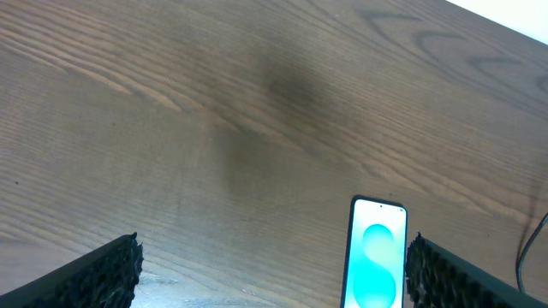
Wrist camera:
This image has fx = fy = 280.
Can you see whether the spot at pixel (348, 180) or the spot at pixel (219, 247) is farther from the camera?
spot at pixel (348, 180)

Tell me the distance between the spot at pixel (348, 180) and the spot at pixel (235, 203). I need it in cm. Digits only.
14.7

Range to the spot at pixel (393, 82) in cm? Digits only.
41.1

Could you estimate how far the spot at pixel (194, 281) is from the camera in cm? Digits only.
29.3

